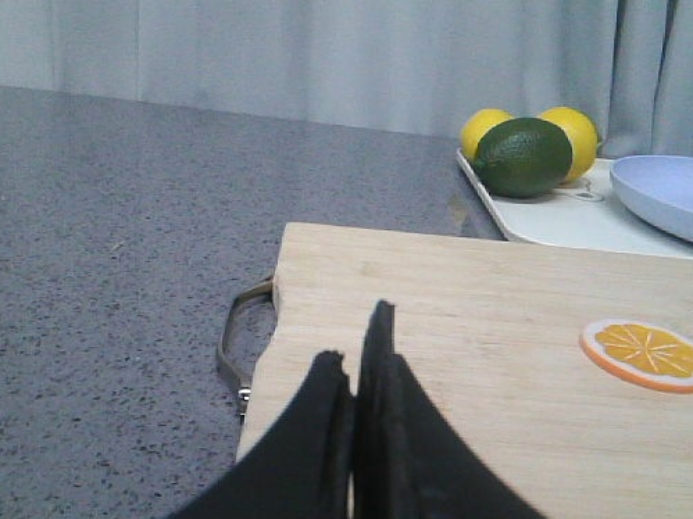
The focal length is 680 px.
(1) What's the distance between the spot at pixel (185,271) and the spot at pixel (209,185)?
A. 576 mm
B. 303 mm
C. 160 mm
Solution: C.
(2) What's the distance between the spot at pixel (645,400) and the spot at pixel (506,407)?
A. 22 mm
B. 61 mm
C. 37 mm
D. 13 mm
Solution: B.
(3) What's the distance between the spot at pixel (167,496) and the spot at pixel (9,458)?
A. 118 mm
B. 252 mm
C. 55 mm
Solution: C.
